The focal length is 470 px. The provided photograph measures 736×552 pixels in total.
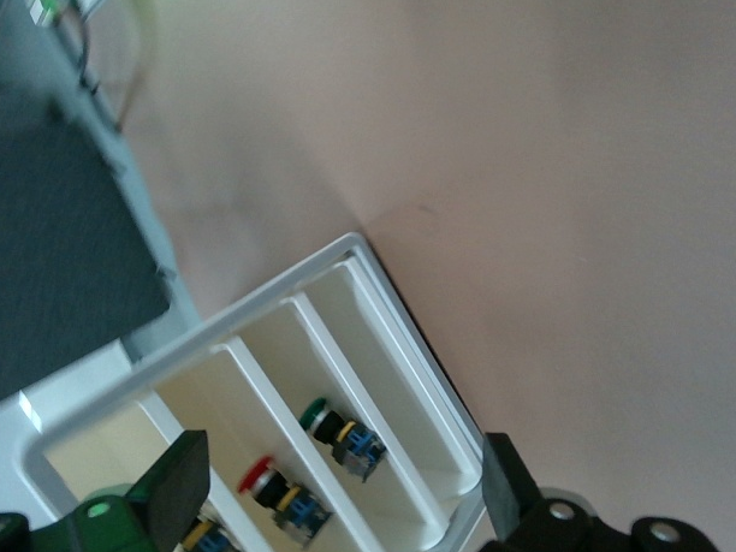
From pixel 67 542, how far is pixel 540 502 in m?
0.106

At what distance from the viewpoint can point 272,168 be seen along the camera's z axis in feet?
1.564

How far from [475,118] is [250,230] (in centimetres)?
32.9

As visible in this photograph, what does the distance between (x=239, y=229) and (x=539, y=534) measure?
527 mm

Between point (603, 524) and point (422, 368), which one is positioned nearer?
point (603, 524)

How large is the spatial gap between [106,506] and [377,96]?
31.9 centimetres

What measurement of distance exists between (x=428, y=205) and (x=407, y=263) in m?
0.065

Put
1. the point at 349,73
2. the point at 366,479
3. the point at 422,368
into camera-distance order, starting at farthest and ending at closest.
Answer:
the point at 422,368 > the point at 366,479 > the point at 349,73

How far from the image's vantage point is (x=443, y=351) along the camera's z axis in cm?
43.4

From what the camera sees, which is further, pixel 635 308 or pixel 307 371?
pixel 307 371

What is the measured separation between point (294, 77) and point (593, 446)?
395mm

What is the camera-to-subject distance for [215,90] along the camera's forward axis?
0.479 meters

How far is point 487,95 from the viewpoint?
298 mm

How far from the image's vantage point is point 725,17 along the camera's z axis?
210mm

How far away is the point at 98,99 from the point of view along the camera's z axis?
67.1cm

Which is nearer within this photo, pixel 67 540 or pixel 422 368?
pixel 67 540

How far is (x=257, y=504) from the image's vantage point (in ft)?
1.305

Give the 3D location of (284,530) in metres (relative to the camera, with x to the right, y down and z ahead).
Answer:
(-0.070, 0.213, 0.384)

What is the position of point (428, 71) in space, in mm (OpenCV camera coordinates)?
(41, -139, 317)

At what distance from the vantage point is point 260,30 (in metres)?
0.402

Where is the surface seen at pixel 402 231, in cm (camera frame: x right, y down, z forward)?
(2.9, -3.8, 39.9)

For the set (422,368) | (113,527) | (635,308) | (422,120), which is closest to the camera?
(113,527)

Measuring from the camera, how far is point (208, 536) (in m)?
0.345
